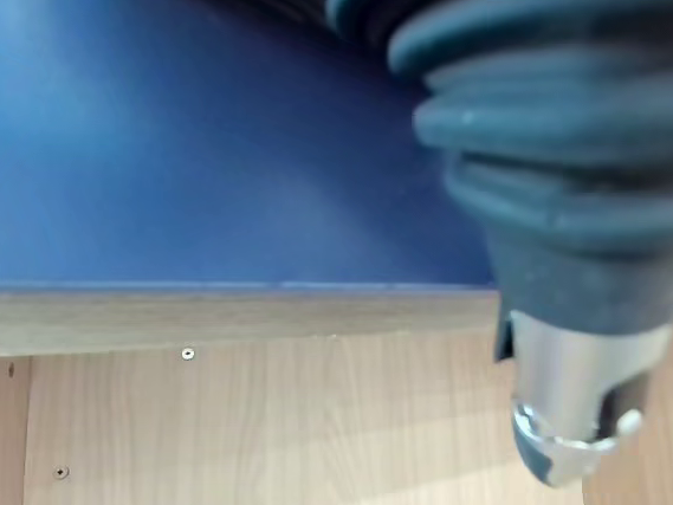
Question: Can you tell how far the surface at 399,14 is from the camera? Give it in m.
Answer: 0.060 m

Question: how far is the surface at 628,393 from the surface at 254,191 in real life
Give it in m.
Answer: 0.084 m

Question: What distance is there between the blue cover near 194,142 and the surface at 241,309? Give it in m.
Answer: 0.034 m

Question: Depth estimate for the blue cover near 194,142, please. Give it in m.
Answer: 0.069 m

